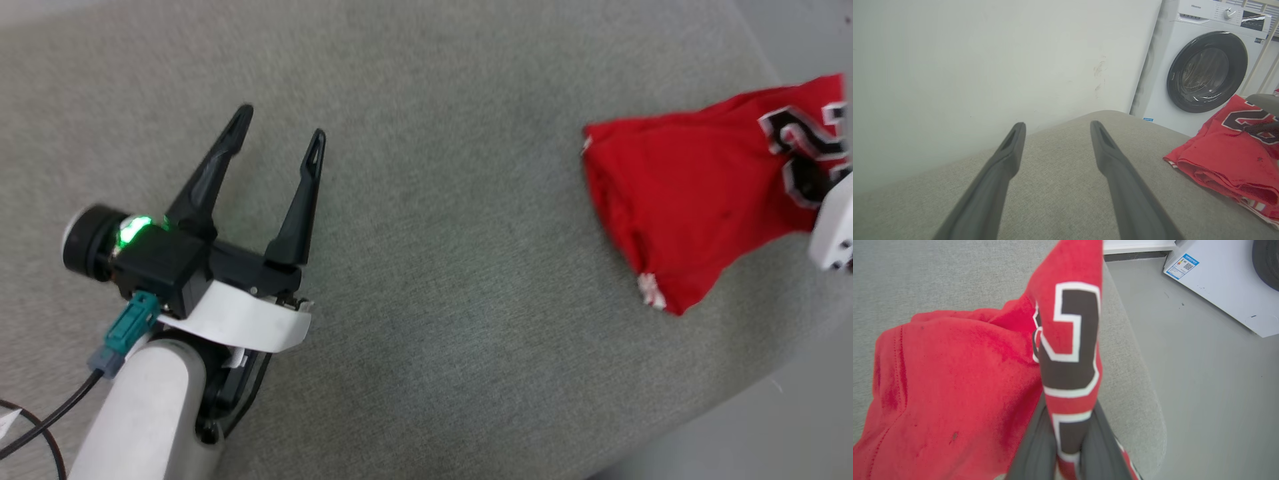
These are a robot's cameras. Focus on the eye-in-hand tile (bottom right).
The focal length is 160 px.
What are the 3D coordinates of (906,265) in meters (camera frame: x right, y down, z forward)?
(-0.183, -0.106, 0.176)

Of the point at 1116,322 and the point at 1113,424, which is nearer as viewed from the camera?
the point at 1113,424

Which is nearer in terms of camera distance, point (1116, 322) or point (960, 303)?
point (960, 303)

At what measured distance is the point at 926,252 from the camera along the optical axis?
0.611 feet

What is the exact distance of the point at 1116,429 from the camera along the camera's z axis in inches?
7.20

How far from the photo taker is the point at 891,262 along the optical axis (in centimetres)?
17.4

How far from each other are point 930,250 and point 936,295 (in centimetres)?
6.7

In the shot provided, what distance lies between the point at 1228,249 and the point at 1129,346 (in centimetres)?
65.1

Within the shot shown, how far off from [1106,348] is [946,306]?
0.190 meters

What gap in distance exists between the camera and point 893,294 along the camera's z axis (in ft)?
0.539

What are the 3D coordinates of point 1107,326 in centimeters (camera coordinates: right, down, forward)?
(5.6, -4.3, 22.0)

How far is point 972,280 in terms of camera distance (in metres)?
0.188

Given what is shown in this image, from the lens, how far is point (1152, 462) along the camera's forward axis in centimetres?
18.4

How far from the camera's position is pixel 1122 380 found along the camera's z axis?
202 millimetres

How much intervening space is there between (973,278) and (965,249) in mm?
46

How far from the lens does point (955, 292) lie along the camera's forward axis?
0.179 m

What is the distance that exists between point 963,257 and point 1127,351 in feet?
0.775

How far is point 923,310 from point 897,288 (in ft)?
0.132

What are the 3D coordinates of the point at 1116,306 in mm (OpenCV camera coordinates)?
(73, -75, 234)

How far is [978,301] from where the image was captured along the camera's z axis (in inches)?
7.20
